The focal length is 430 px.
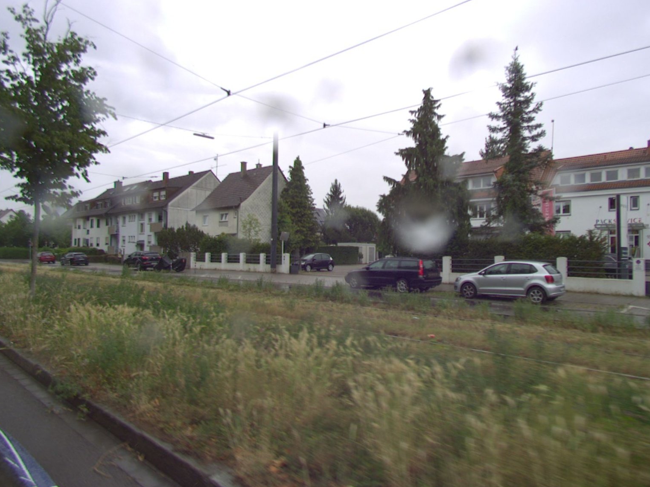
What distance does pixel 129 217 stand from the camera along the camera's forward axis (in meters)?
60.2

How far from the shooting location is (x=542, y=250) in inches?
742

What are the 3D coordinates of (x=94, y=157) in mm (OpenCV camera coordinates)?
(-4834, -1753, 9291)

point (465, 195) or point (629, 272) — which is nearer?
point (629, 272)

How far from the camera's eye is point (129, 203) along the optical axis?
63.4 meters

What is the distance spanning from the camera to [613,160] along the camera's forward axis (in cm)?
4038

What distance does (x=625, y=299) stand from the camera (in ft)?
52.0

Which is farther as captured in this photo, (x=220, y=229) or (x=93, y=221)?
(x=93, y=221)

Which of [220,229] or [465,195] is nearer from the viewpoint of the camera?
[465,195]

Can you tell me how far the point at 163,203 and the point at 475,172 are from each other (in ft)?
128

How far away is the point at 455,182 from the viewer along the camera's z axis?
22.2 m

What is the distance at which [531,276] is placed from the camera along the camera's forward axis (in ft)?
46.9

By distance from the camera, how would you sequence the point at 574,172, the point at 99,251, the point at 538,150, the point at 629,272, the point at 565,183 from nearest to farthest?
1. the point at 629,272
2. the point at 538,150
3. the point at 574,172
4. the point at 565,183
5. the point at 99,251

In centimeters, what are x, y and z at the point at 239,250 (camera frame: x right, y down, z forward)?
(-701, 55, 3545)

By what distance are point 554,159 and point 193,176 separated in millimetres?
51074

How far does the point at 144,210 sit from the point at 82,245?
20.7 meters

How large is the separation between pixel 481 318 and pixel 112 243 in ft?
210

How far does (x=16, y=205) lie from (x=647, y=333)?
12.9 meters

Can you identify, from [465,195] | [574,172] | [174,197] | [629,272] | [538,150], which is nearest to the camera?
[629,272]

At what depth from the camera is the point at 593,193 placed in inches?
1499

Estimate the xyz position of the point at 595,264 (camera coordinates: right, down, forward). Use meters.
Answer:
(11.50, 0.86, 17.46)

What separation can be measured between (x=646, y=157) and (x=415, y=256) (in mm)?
30331

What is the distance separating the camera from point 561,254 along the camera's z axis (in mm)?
18277
